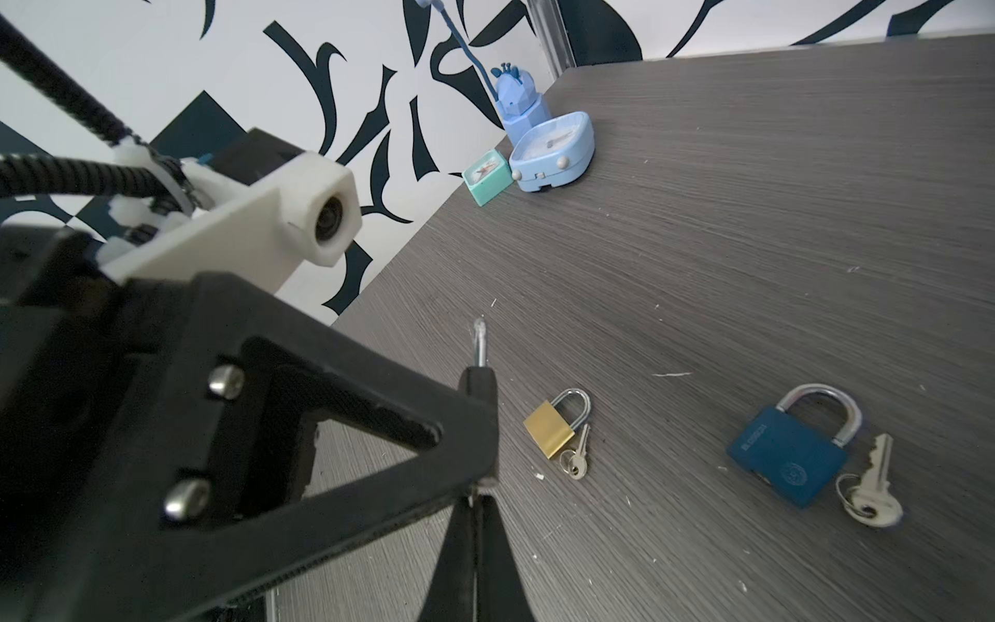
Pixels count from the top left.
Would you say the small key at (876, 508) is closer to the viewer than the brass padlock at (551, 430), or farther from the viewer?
closer

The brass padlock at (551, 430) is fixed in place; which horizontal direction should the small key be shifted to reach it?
left

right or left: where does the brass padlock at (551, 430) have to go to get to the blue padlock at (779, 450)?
right

